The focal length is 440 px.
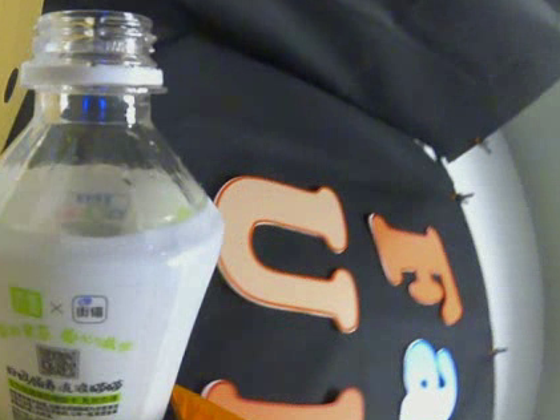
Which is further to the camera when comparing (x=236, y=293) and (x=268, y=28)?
(x=268, y=28)

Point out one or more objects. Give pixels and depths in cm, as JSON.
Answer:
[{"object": "bottle", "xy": [85, 283], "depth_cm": 6.5}]

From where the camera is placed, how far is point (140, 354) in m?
0.08

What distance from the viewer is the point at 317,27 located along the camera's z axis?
2.973 ft

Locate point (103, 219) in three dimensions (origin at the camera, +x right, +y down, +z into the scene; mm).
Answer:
(-30, 2, 68)

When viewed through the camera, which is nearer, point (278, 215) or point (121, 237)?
point (121, 237)

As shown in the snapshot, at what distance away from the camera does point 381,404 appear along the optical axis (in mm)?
686

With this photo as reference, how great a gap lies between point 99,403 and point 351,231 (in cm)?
82.3

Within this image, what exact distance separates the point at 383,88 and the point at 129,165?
3.798ft

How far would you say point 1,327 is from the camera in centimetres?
6.7

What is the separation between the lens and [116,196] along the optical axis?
0.236 ft

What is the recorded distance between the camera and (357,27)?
939mm

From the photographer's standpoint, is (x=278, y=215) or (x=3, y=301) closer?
(x=3, y=301)

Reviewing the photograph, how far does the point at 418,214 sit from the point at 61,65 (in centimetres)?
112.0

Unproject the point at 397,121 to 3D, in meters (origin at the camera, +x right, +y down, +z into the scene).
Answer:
(0.376, -0.282, 1.256)

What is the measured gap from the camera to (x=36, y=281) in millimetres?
62

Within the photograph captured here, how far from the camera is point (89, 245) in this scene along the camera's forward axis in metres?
0.06

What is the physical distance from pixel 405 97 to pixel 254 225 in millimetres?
730
